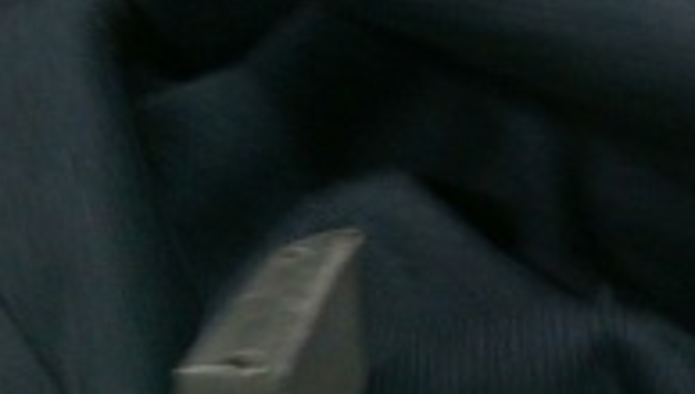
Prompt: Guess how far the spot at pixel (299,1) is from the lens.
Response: 0.183 meters

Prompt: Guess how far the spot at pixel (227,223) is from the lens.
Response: 0.172 meters

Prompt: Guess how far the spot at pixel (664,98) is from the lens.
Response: 0.112 meters

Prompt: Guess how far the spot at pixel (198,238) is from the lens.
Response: 0.171 meters

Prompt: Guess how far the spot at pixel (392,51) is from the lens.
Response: 0.178 meters

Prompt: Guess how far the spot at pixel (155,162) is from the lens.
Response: 0.178 meters

